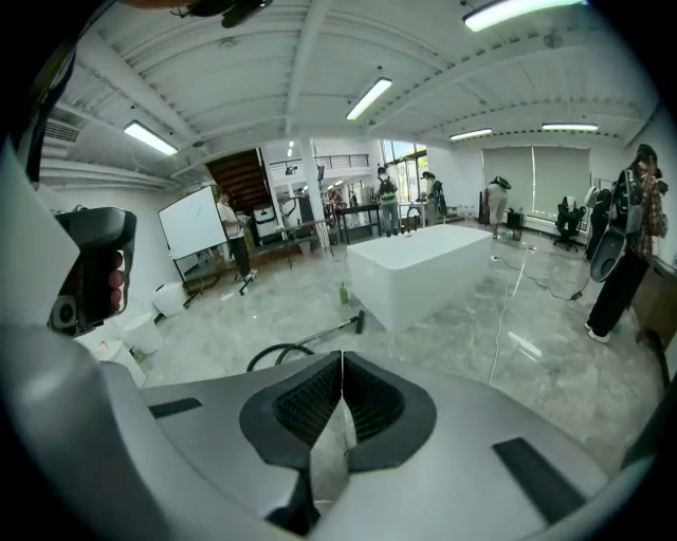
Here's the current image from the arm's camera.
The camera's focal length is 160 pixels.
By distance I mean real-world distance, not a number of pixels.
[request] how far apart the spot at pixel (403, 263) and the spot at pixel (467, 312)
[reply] 0.86 metres
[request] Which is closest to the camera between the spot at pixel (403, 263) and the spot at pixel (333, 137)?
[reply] The spot at pixel (403, 263)
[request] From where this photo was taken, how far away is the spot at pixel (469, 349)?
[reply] 0.90 metres
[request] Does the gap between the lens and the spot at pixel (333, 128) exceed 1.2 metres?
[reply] Yes
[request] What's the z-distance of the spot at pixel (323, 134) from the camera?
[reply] 2.89 metres
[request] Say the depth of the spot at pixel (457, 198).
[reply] 4.63 metres
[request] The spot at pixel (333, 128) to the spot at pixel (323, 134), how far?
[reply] 0.30 metres
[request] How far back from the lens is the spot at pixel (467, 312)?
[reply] 1.21 metres
